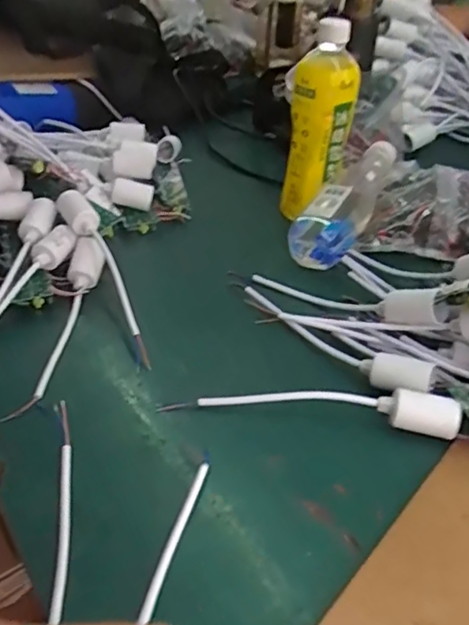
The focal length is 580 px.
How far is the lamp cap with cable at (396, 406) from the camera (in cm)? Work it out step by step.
Endpoints: (159, 408), (455, 438)
Physical span: about 21.5 cm
Span in the image = sqrt((455 - 159)^2 + (438 - 408)^2) = 298 px
Distance = focal length * physical span / span in the image = 580 * 21.5 / 298 = 41.8 cm
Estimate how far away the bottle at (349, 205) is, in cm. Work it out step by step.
Endpoints: (395, 149), (297, 263)
Physical span: about 15.9 cm
Span in the image = sqrt((395 - 297)^2 + (263 - 149)^2) = 150 px
Distance = focal length * physical span / span in the image = 580 * 15.9 / 150 = 61.5 cm
